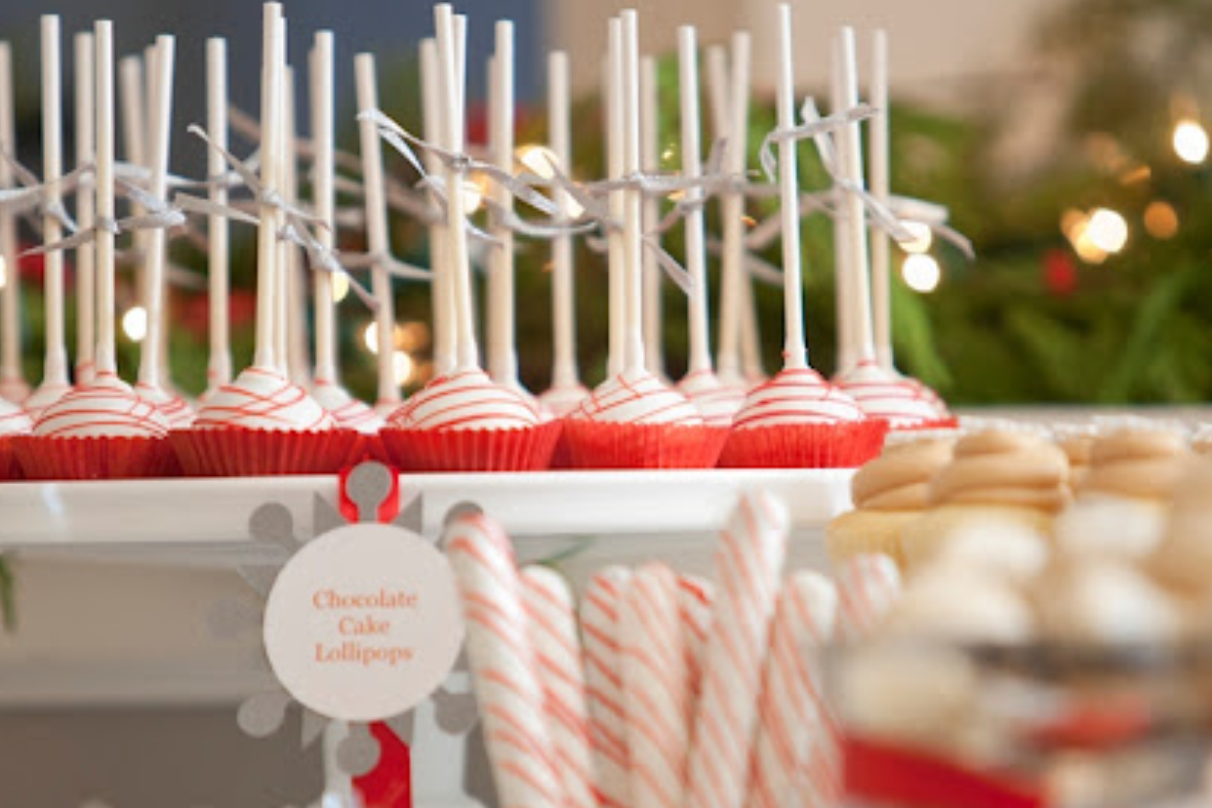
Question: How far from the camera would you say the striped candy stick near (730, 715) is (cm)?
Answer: Maybe 81.0 cm.

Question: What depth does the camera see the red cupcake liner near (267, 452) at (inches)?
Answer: The red cupcake liner near (267, 452) sits about 39.2 in away.

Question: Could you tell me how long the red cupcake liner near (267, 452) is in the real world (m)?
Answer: Maybe 0.056 m.

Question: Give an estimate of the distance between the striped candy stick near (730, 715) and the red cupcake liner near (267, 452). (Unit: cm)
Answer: I get 22.9 cm.

